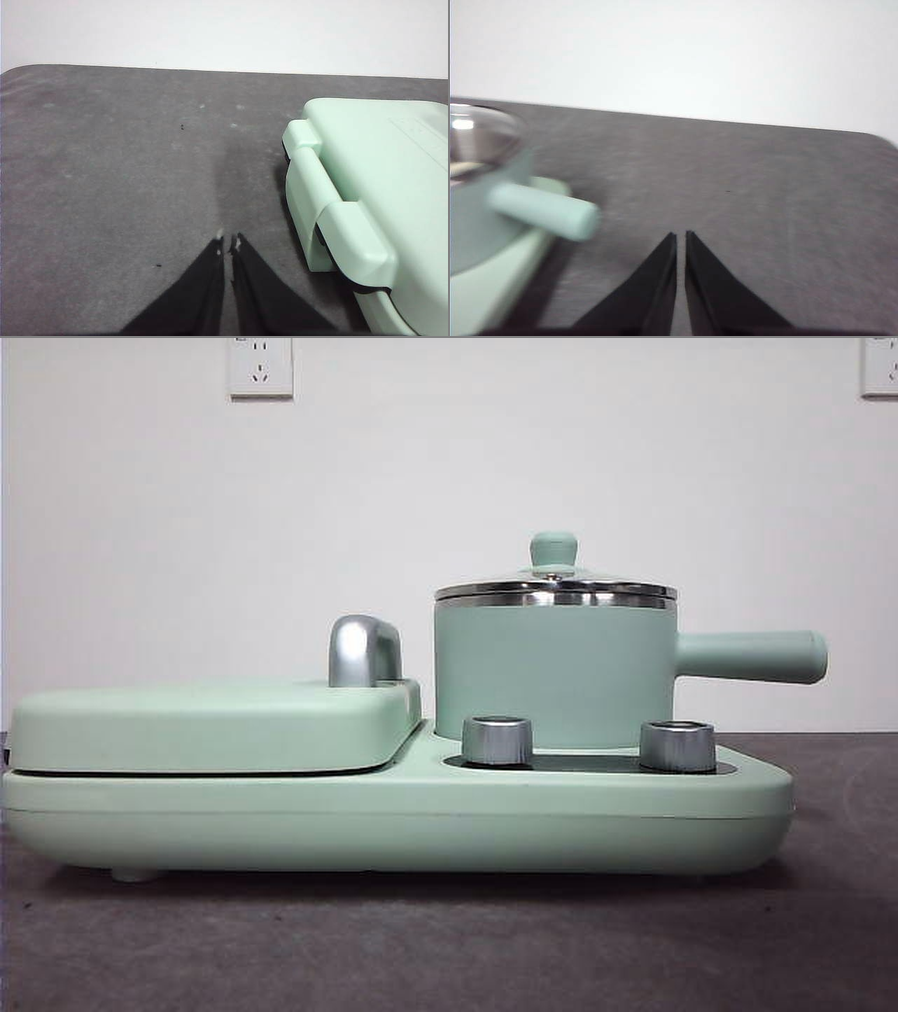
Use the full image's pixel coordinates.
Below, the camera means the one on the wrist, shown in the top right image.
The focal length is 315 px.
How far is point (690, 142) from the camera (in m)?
0.626
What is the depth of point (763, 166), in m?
0.568
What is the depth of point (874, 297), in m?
0.335
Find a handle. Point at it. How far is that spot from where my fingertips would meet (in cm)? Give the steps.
Where the fingertips would meet: pixel (682, 242), depth ~ 12.3 cm
Handle: pixel (544, 210), depth ~ 24.0 cm
Ahead = object depth - fingertip depth = 24.0 - 12.3 = 11.7 cm
Right of the fingertips ~ -10.3 cm
Down from the fingertips ~ 0.3 cm
Straight-line distance = sqrt(ahead**2 + right**2 + down**2) = sqrt(11.7**2 + (-10.3)**2 + 0.3**2) = 15.6 cm
